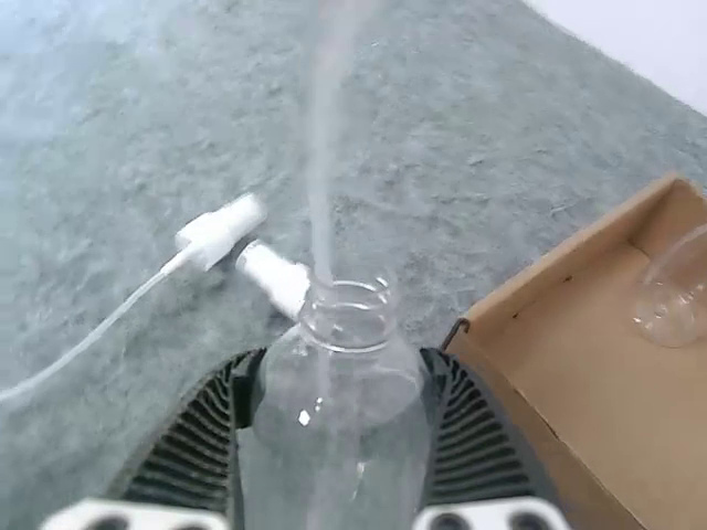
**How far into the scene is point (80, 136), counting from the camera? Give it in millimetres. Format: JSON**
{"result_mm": 302}

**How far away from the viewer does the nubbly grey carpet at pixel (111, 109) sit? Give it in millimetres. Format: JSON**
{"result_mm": 317}

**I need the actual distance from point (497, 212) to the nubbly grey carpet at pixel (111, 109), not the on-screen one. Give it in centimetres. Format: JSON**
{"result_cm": 26.1}

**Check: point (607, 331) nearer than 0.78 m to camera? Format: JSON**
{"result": true}

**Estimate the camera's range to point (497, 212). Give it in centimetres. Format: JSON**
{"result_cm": 34.4}

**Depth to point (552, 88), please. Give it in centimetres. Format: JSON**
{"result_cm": 42.4}

